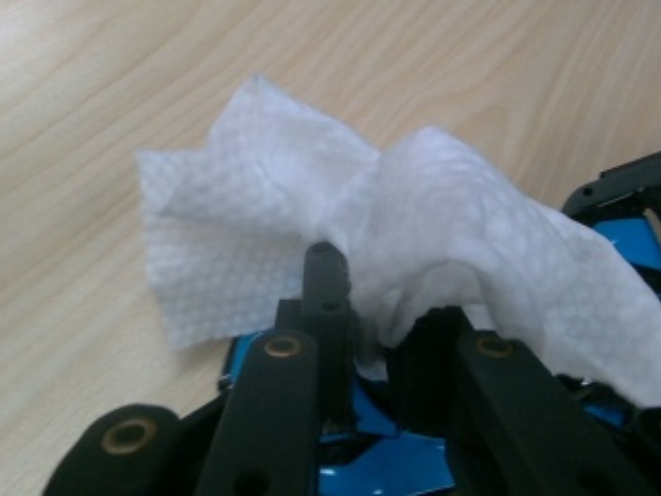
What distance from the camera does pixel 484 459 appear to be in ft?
0.21

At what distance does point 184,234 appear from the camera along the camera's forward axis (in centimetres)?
11.7

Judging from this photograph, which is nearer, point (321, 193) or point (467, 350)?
point (467, 350)

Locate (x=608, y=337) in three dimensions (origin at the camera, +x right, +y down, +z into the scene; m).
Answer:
(0.060, 0.019, 0.098)

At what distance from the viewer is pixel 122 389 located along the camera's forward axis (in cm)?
11.7

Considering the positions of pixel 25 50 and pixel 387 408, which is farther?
pixel 25 50

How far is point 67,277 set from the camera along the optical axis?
0.12 meters

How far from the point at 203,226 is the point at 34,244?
0.05 metres

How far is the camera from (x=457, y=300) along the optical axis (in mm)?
80

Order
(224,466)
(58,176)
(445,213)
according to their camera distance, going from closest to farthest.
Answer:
(224,466)
(445,213)
(58,176)

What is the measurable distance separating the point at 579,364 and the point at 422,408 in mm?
41

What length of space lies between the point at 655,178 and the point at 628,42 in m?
0.14

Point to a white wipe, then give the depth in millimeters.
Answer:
[420,226], 83 millimeters

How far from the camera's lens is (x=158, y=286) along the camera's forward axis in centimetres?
11.3

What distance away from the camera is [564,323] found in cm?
9.7

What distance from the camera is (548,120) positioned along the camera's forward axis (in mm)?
198

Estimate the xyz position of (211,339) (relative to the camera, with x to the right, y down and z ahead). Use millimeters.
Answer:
(-30, 23, 114)

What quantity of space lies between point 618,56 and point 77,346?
0.895 feet
